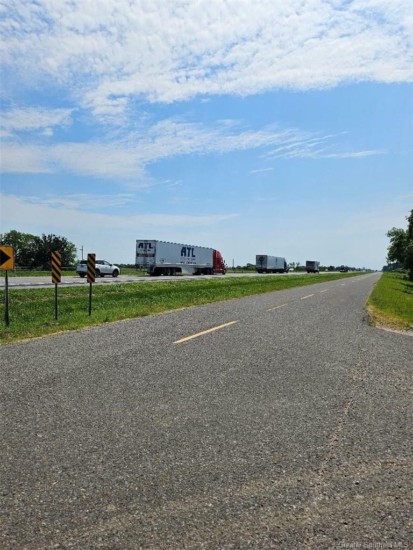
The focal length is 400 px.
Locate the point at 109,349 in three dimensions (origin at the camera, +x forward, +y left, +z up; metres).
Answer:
(8.41, 2.02, -1.55)

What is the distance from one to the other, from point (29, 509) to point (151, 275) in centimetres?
4926

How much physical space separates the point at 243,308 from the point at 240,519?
1378cm

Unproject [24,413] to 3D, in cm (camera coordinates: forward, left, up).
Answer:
(480, 216, -164)

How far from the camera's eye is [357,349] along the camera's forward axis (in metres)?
8.91

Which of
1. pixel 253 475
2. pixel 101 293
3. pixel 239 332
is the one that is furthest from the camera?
pixel 101 293

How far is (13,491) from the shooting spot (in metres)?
3.17

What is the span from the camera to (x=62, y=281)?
33969 millimetres

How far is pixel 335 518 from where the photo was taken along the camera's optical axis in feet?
9.49

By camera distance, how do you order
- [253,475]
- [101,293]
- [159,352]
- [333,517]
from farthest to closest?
[101,293]
[159,352]
[253,475]
[333,517]

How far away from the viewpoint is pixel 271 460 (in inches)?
147

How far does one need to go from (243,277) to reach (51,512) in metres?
50.8

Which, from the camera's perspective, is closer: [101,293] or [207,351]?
[207,351]

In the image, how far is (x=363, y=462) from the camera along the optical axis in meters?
3.71

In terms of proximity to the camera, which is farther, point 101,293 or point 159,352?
point 101,293

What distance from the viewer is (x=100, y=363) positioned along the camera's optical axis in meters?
7.21

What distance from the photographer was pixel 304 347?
29.2ft

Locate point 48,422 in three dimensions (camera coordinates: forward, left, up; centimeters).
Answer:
(453, 176, -165)

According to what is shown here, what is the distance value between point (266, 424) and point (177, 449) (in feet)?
3.93

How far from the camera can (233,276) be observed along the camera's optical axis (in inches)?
2323

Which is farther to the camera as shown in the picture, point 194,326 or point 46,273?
point 46,273

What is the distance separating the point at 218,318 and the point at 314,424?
8705mm

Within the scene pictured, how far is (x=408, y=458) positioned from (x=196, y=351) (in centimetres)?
497
